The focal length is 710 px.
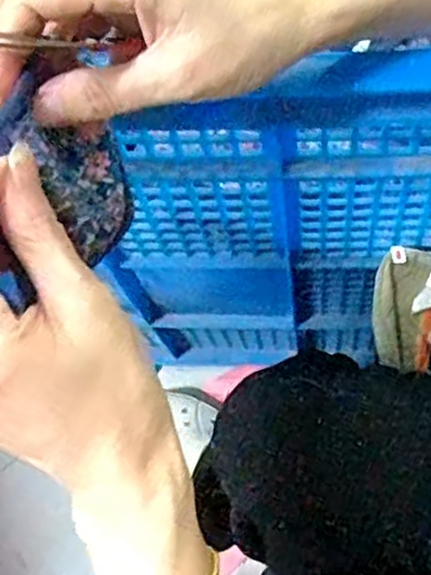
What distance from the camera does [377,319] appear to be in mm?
521

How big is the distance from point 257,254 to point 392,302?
10.8 centimetres

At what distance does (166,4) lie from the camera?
25.5cm

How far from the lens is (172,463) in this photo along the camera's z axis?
266 mm

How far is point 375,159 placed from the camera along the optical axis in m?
0.414

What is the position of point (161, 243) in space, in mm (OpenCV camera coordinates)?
(-40, -34, 538)

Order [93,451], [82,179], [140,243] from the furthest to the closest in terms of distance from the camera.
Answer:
[140,243]
[82,179]
[93,451]

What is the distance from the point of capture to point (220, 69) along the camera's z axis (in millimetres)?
265

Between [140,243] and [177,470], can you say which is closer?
[177,470]

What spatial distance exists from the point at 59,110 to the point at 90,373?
0.342 feet

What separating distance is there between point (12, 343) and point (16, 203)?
0.052 m

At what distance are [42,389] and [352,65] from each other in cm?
20.8

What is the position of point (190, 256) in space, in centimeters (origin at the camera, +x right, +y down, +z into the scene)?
(-1.9, -2.5, 55.8)

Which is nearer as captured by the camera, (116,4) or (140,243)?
(116,4)

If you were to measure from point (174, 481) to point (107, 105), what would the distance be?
142mm

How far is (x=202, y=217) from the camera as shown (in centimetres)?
49.7

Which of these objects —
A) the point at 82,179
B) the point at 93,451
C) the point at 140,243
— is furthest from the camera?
the point at 140,243

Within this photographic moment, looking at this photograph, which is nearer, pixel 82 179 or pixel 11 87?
pixel 11 87

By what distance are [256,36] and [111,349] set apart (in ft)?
0.421

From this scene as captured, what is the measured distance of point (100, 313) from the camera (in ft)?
0.834

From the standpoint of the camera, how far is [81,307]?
251 millimetres

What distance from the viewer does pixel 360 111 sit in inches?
14.12

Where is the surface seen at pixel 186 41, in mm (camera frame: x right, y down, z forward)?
(-11, -93, 260)
